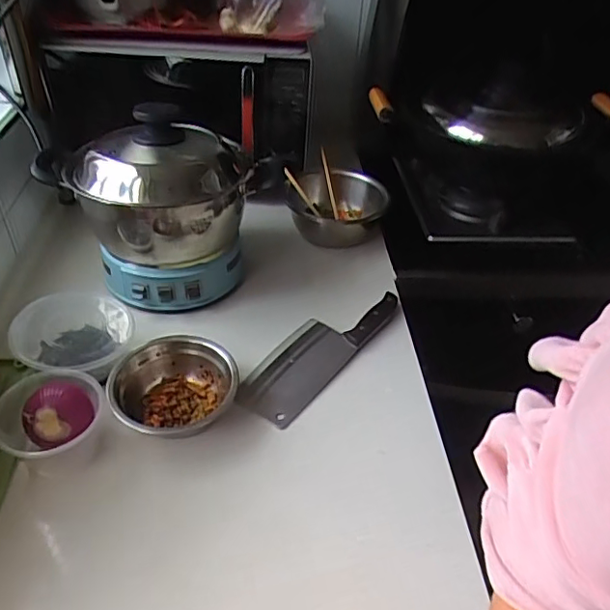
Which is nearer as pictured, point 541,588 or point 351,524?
point 541,588

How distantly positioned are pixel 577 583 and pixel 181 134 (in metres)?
0.653

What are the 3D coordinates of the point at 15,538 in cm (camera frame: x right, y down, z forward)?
(-30.1, 24.3, 57.3)

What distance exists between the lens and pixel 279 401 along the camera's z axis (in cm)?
71.3

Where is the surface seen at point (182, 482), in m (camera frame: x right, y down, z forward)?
(-0.139, 0.202, 0.626)

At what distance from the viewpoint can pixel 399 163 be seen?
47.23 inches

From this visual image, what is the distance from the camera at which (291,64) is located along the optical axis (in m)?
0.943

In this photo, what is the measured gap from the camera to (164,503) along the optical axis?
607 mm

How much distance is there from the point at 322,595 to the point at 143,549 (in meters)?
0.190

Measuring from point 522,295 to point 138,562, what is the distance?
0.748m

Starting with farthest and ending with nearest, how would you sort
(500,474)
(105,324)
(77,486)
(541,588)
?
1. (105,324)
2. (77,486)
3. (500,474)
4. (541,588)

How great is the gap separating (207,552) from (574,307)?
0.757 meters

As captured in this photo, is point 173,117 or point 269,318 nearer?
point 173,117

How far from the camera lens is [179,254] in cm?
76.0

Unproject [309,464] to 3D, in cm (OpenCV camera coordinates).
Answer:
(0.5, 18.8, 64.8)

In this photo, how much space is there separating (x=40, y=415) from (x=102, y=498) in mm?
114

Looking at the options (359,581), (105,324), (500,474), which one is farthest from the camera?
(105,324)

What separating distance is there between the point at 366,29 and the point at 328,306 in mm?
669

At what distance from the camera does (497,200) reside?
1051 mm

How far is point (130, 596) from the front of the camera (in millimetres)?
535

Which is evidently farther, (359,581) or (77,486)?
(77,486)

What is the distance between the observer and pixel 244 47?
2.958 ft

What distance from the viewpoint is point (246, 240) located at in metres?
0.876
